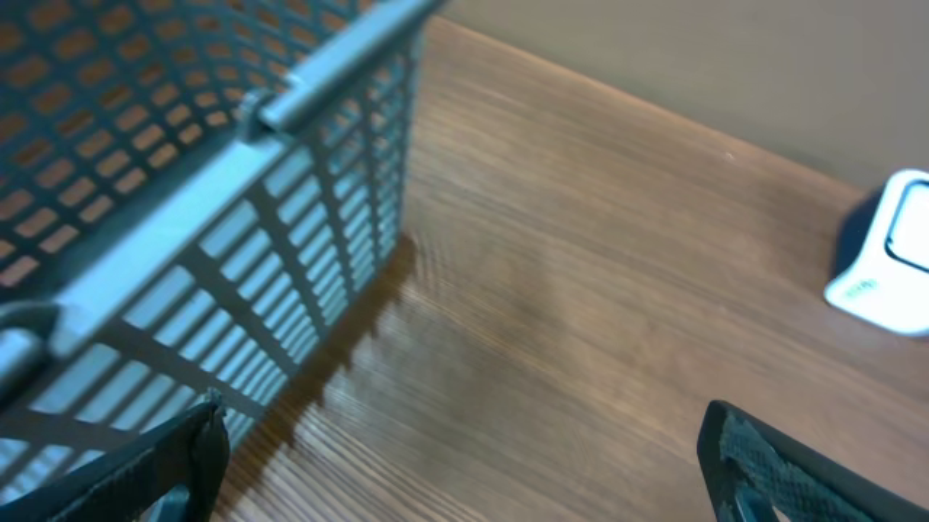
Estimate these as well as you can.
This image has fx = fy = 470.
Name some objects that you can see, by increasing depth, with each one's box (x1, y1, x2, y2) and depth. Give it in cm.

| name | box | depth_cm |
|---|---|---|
| gray plastic basket | [0, 0, 441, 502] | 15.2 |
| white and black object | [824, 170, 929, 336] | 41.3 |

